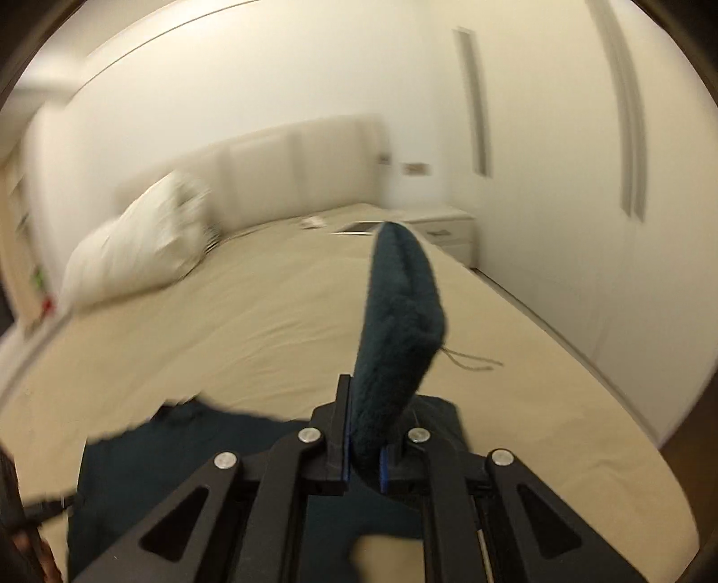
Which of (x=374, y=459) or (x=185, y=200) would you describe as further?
(x=185, y=200)

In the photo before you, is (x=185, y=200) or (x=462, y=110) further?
(x=462, y=110)

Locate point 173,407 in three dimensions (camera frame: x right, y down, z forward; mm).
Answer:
(-315, 170, 370)

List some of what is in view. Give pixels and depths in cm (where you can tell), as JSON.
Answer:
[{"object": "nightstand", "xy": [449, 229], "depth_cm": 162.7}, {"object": "padded headboard", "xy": [292, 171], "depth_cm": 153.3}, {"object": "sleeve cuff", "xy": [400, 314]}, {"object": "white pillow", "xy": [135, 256], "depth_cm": 87.4}]

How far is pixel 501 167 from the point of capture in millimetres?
1248

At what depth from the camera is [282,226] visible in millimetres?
1448

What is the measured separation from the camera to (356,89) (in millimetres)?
1479

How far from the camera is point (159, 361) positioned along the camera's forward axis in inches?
20.74

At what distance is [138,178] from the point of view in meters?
1.304

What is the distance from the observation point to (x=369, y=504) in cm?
22.7

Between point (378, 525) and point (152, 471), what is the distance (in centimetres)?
31.9

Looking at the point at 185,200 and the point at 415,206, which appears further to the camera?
the point at 415,206

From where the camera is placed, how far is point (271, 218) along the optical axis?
1.621 meters

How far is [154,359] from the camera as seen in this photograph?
21.05 inches

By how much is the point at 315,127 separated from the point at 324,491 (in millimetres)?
1855

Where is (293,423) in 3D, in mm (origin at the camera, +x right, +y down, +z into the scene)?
(-87, 153, 339)

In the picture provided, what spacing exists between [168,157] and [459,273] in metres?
1.989

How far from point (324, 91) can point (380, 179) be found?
778 mm
